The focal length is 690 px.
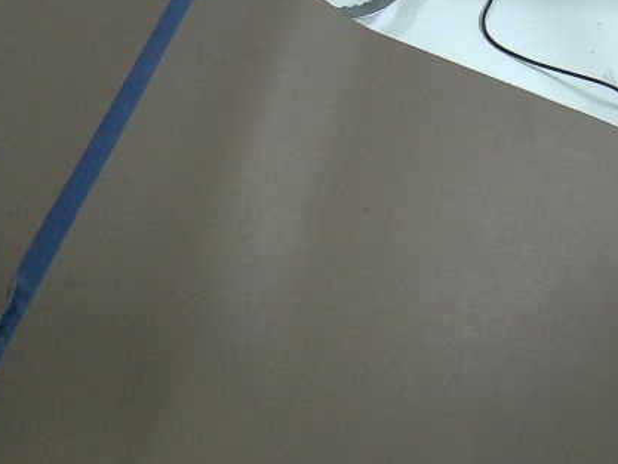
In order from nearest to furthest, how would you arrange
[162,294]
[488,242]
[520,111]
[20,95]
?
1. [162,294]
2. [20,95]
3. [488,242]
4. [520,111]

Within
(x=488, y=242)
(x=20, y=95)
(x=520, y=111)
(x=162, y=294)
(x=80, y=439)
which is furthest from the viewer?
(x=520, y=111)

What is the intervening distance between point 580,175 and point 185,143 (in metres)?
0.210

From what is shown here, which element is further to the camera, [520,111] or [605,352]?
[520,111]

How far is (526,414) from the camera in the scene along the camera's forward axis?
0.291 m

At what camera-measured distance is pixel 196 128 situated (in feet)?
1.042

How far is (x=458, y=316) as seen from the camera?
306 millimetres

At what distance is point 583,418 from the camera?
29.6 centimetres

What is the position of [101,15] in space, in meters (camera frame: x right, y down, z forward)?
(-0.100, -0.105, 0.335)

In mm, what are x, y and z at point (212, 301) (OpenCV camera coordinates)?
(-38, 27, 280)

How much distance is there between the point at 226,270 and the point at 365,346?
6.5 cm

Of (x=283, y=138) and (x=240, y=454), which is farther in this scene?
(x=283, y=138)

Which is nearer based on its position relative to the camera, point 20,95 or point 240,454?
point 240,454

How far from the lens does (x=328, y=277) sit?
0.298 meters

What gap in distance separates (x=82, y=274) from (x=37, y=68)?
0.336ft

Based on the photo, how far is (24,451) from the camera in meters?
0.240

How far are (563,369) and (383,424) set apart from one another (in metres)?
0.091

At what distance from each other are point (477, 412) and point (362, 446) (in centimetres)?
5.3

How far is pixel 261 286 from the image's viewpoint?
0.948 ft

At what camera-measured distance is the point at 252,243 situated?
0.974 feet

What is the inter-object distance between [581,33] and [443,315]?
40.8 cm

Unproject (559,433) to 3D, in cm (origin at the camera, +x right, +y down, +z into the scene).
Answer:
(10.6, 8.5, 29.0)

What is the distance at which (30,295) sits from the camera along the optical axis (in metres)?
0.265
